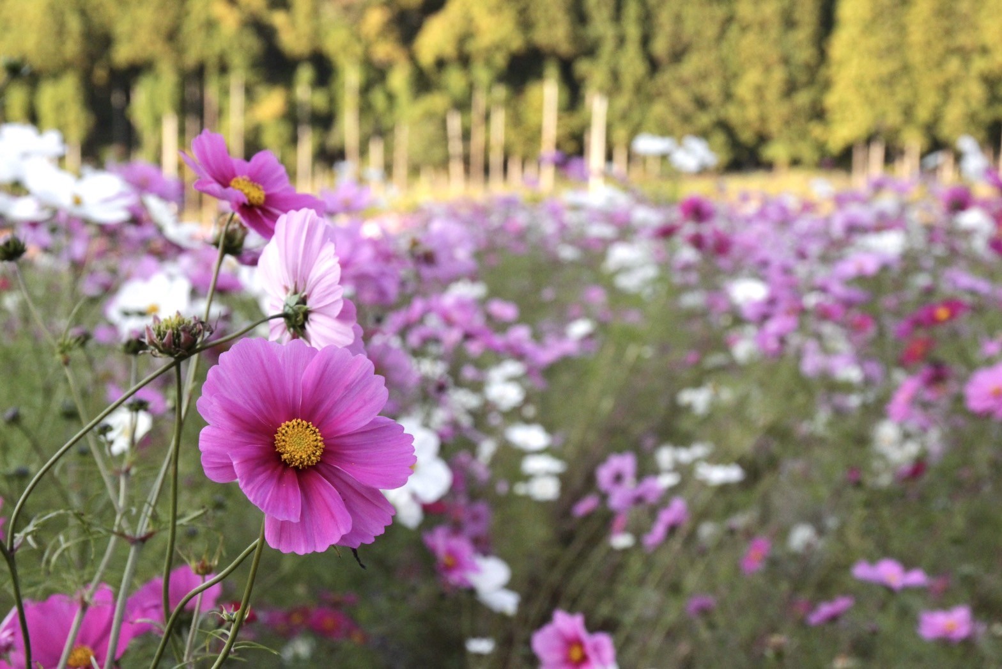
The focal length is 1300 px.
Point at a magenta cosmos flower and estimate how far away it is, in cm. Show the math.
Pixel: (303, 441)
Edge pixels: (227, 351), (382, 531)
Span in the image = √((382 - 227)² + (531 - 351)²) = 238 px
True span ≈ 7.1 cm
Distance = focal length × true span / span in the image = 1300 × 7.1 / 238 = 38.8 cm
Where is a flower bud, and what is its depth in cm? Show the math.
Pixel: (176, 335)
Edge pixels: (146, 341), (211, 328)
Span in the image = √((211 - 146)² + (341 - 328)²) = 66 px
True span ≈ 2.0 cm
Distance = focal length × true span / span in the image = 1300 × 2.0 / 66 = 39.4 cm
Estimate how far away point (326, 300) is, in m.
0.412
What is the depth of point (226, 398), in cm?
37.5
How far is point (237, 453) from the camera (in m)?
0.374
